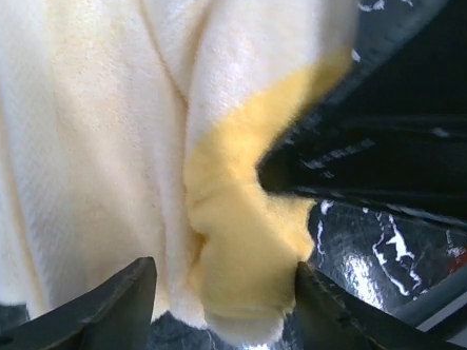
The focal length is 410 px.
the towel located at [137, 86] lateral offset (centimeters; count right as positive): -3
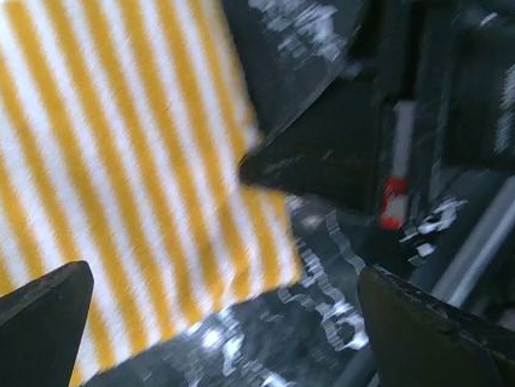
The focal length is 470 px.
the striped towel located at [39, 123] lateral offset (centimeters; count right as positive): -9
